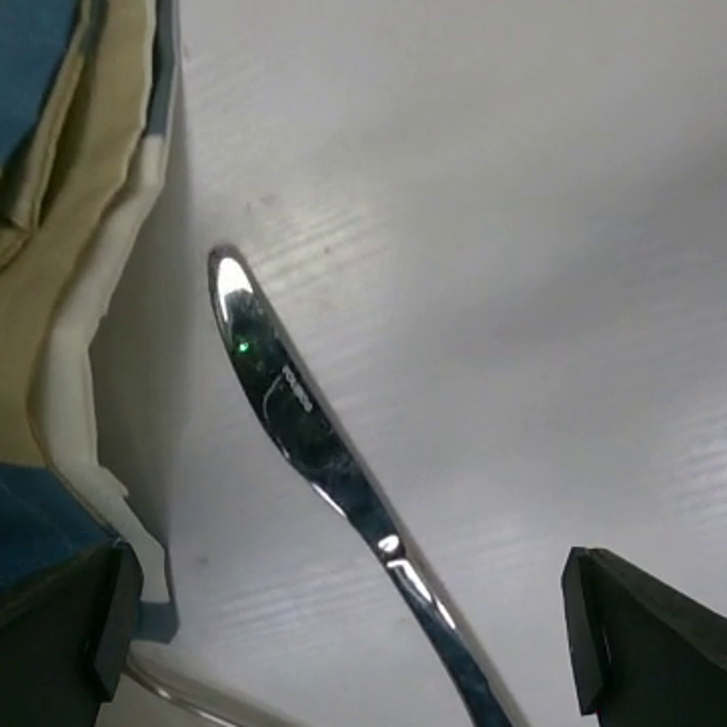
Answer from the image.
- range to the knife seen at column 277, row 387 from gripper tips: 12.2 centimeters
